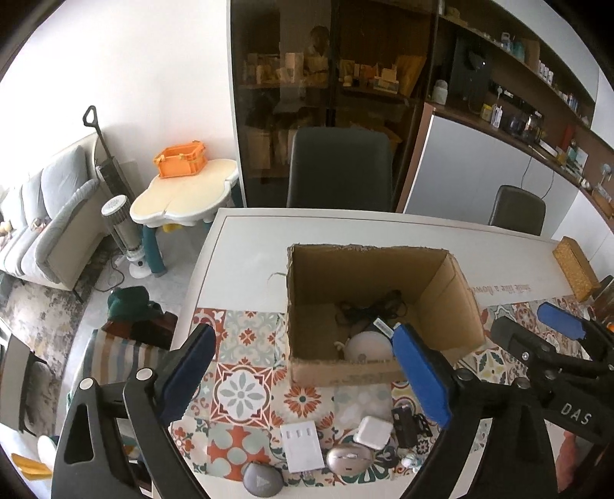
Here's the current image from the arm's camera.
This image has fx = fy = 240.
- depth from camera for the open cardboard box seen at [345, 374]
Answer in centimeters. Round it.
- 23 cm
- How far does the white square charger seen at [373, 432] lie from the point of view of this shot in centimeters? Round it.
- 24 cm
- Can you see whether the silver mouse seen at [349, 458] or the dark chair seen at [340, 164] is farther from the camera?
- The dark chair
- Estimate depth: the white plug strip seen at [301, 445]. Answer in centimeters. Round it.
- 24 cm
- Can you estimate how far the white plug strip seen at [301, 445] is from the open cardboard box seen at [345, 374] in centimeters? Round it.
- 13 cm
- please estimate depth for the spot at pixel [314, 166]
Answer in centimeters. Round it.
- 78 cm
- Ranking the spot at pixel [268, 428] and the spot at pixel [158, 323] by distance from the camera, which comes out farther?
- The spot at pixel [158, 323]
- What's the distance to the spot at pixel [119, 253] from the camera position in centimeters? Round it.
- 142 cm
